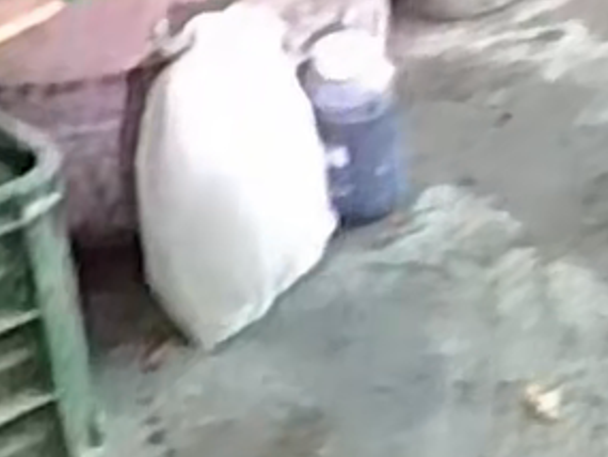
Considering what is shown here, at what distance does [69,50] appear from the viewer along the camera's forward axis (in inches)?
54.57

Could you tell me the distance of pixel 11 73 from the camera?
1375 millimetres

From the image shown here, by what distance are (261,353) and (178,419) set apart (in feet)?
0.392

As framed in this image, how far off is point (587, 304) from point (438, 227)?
0.194m

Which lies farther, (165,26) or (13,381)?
(165,26)

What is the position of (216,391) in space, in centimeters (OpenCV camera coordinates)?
(-8.2, 15.2, 135.5)

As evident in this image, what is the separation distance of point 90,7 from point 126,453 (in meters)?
0.420

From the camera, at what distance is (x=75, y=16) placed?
1368 mm

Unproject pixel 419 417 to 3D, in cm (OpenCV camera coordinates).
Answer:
(10.3, 16.8, 129.3)

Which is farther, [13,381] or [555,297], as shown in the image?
[555,297]

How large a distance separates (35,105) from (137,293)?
0.213 metres

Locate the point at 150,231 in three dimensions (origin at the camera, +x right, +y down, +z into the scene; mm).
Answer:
(-146, 3, 1371)

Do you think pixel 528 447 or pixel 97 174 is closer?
pixel 528 447

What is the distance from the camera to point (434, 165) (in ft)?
5.781

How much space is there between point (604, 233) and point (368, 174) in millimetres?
252

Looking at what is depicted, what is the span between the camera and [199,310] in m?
1.407

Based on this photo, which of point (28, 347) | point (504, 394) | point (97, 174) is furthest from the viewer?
point (97, 174)

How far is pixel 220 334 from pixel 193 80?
0.261m

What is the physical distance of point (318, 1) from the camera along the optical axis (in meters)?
1.489

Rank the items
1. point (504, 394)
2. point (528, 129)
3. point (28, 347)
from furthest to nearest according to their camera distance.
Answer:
point (528, 129), point (504, 394), point (28, 347)

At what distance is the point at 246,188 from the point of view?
4.579 feet

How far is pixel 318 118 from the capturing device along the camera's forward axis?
145.8 centimetres

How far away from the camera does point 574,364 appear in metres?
1.338
